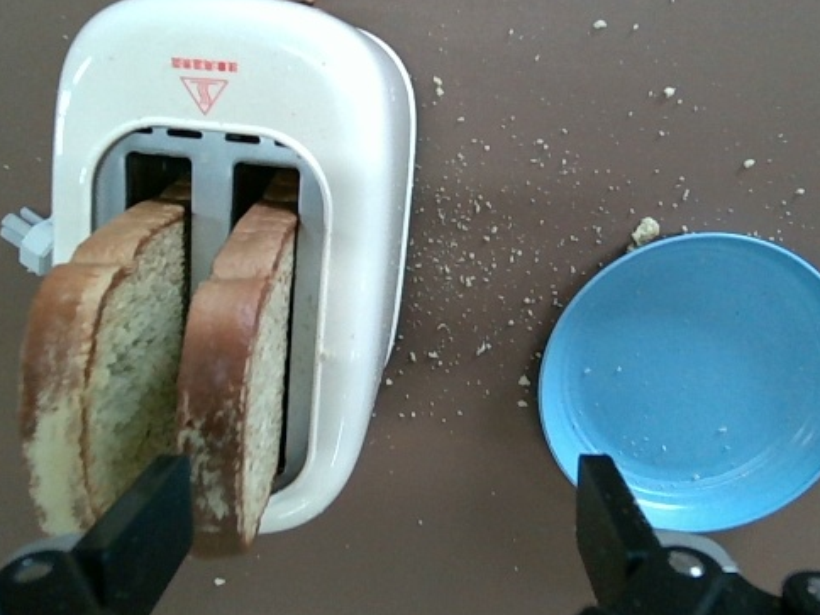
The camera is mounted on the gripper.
left or right: which way should the blue plate at (702, 365) move to be centred horizontally in the shot?
=> Left.
To keep away from the bread slice at (231, 378), should the gripper head left or head right?
=> Right.
Up or down: which image direction moves the gripper toward the bread slice at (231, 378)?
=> Up.
